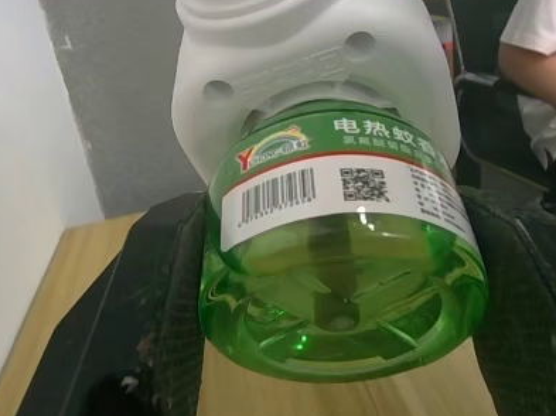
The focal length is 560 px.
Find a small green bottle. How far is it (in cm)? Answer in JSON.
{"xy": [300, 265], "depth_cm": 6.8}
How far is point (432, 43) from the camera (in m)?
0.10
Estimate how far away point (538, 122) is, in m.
0.95
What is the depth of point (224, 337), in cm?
7.8
